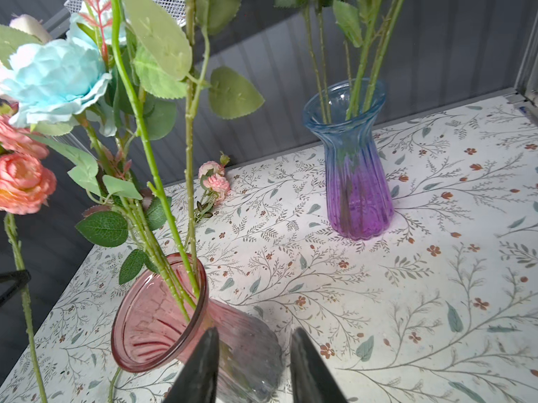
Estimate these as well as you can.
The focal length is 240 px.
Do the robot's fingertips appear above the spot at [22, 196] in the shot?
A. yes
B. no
B.
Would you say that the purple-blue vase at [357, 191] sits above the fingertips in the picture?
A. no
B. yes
B.
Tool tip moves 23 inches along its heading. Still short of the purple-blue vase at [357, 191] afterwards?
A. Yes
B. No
B.
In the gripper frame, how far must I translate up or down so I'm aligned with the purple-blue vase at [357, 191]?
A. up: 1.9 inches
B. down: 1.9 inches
B.
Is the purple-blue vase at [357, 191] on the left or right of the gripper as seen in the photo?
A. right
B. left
A.
